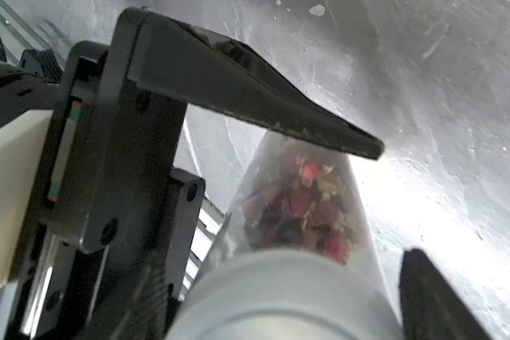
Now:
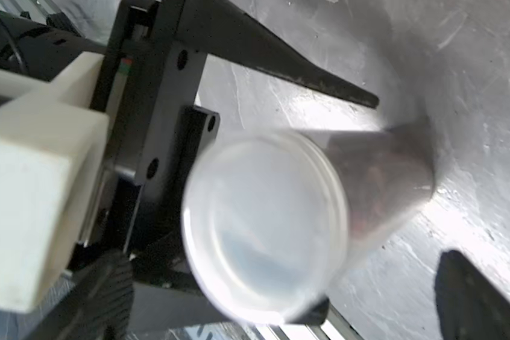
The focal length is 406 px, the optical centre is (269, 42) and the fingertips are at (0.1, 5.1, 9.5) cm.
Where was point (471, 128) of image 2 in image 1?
[456, 133]
